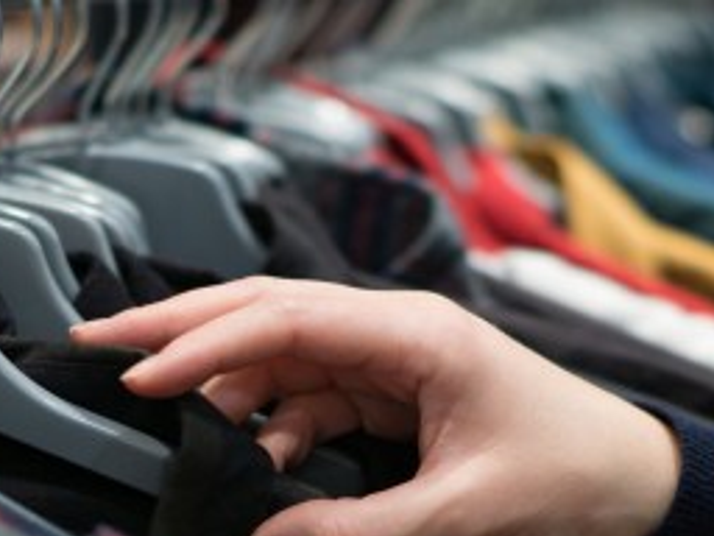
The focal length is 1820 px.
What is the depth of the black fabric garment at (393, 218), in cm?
81.9
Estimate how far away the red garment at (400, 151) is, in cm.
98.0
